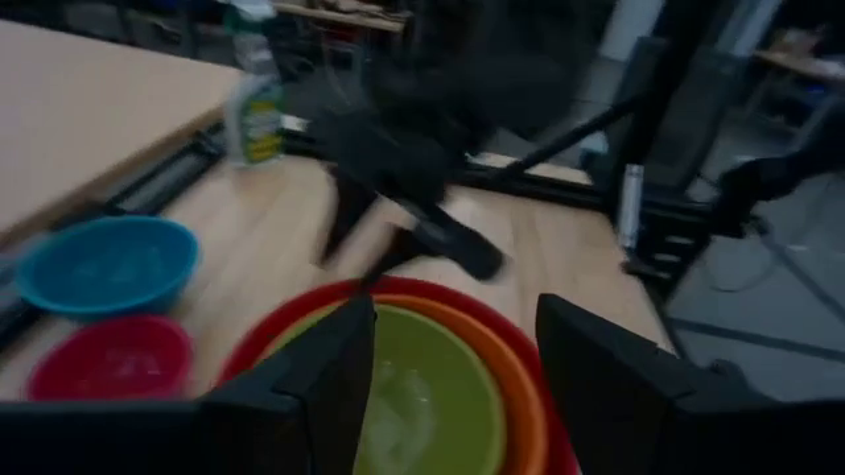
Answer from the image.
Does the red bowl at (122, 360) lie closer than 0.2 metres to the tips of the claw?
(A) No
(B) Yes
(A)
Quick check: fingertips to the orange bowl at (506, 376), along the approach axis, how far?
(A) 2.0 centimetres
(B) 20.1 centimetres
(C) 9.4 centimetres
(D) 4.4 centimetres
(B)
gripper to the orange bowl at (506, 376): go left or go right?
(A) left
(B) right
(B)
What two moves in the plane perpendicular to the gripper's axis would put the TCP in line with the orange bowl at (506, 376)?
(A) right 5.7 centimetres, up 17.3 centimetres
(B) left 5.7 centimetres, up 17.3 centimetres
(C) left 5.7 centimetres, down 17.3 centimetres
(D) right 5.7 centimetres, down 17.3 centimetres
(D)
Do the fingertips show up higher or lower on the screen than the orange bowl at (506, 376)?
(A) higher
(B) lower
(A)
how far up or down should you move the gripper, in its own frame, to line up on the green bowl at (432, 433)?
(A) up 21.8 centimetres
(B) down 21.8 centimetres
(B)
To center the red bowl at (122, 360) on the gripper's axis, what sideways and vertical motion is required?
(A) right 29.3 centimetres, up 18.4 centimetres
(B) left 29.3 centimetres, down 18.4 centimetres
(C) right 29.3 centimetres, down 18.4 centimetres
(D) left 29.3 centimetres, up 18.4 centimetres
(B)
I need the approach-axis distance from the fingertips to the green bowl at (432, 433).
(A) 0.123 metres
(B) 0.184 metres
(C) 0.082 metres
(B)
